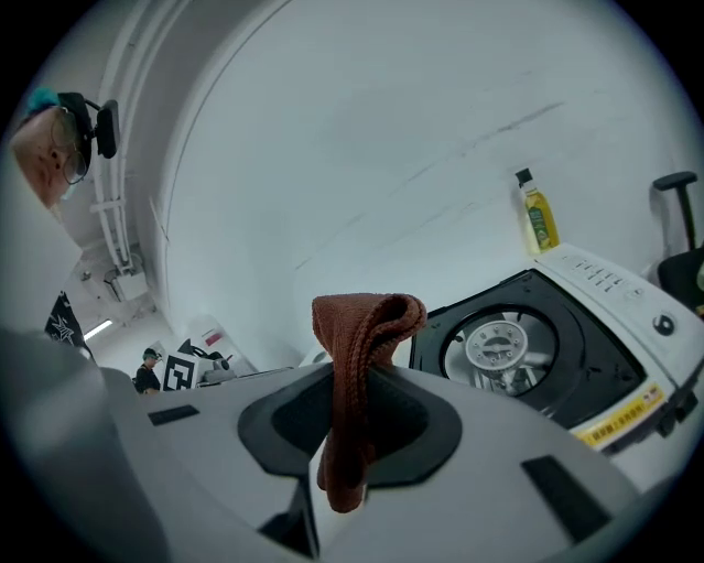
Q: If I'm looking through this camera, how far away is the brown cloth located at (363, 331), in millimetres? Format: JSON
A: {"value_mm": 93}
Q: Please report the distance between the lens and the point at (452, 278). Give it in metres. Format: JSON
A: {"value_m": 0.413}
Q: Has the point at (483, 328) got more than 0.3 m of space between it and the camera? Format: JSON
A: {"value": false}
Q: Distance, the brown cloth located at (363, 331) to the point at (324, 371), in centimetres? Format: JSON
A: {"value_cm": 3.2}
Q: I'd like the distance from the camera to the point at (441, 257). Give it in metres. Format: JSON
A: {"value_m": 0.405}
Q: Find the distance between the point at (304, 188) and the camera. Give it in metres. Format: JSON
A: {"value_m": 0.463}
